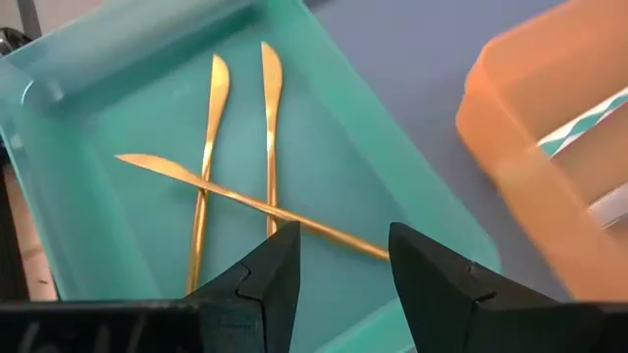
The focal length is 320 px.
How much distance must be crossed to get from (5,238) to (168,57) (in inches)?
6.91

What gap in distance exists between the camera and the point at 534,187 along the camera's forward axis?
0.166 metres

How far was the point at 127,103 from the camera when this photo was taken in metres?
0.243

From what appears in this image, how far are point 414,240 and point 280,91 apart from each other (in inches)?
7.05

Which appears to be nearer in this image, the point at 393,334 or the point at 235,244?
the point at 393,334

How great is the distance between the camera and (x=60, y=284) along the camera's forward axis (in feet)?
0.537

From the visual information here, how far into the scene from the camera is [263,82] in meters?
0.242

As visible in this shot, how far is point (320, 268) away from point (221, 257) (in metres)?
0.066

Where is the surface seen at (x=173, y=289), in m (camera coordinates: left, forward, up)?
(0.095, 0.208, -0.073)

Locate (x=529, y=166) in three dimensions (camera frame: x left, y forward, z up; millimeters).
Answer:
(-107, 159, 7)

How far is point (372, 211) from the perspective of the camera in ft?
0.699

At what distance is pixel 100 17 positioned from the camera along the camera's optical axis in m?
0.193

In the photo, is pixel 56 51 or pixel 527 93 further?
pixel 527 93

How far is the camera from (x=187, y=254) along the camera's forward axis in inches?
8.38

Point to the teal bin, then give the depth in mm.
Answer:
(59, 147), 218 mm

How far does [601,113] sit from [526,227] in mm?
95

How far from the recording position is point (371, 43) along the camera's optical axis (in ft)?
0.807

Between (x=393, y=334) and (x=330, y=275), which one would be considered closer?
(x=393, y=334)
